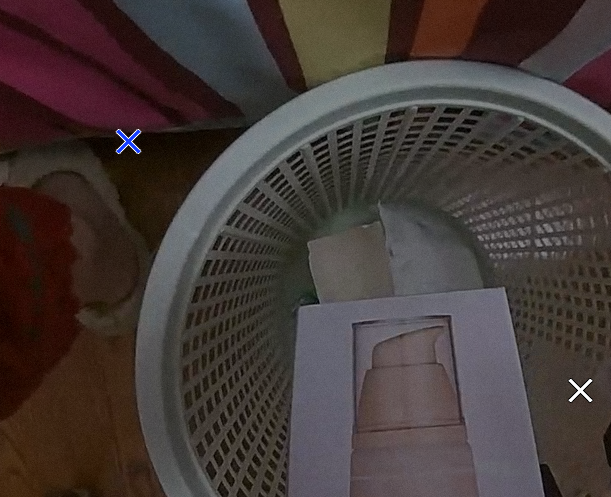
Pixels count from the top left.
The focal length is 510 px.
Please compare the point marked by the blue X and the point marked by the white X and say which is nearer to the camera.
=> The point marked by the white X
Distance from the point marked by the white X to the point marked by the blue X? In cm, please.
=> Roughly 37.5 cm
